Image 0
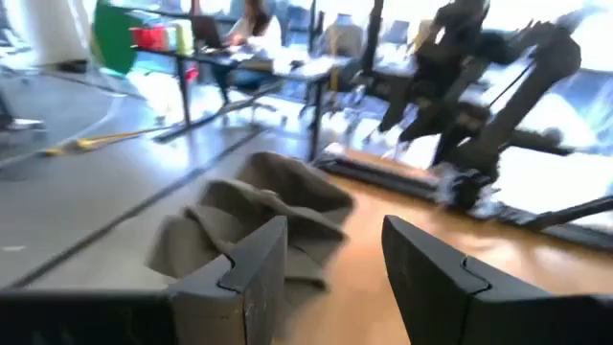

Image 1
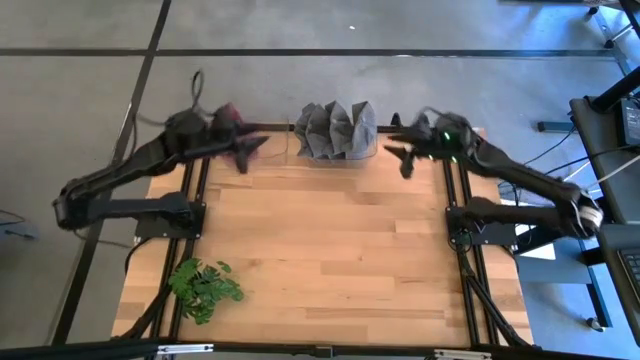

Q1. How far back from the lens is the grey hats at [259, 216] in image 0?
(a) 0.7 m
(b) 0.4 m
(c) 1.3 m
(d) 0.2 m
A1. b

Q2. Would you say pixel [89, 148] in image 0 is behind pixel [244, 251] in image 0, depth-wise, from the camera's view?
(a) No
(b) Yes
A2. b

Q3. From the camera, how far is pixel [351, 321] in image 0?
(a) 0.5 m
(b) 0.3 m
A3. a

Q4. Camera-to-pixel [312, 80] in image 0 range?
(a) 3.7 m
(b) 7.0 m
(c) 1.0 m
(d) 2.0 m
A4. d

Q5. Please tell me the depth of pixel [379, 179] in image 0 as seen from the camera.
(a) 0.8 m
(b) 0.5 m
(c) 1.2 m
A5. a

